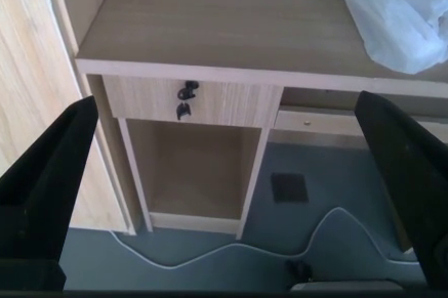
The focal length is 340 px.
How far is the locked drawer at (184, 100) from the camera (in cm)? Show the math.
Real size ≈ 28.9 cm
Edges: (107, 96), (277, 107)
Size in the image = √((277 − 107)² + (107 − 96)²) = 170 px
Depth = focal length × real size ÷ size in the image = 340 × 28.9 ÷ 170 = 57.8 cm
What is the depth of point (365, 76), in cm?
48.6
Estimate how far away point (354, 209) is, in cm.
109.9
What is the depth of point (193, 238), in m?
1.043
